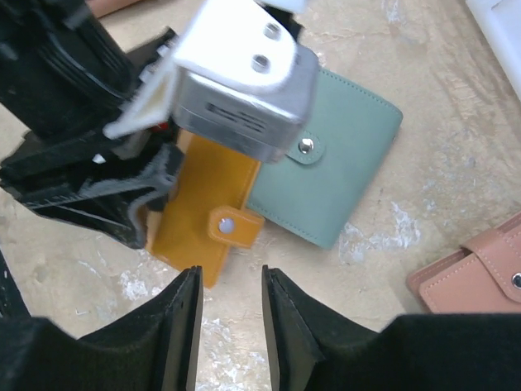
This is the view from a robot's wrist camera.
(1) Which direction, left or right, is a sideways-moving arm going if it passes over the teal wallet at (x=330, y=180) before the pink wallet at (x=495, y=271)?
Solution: right
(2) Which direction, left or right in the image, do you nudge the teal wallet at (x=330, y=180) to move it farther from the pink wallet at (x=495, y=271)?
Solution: left
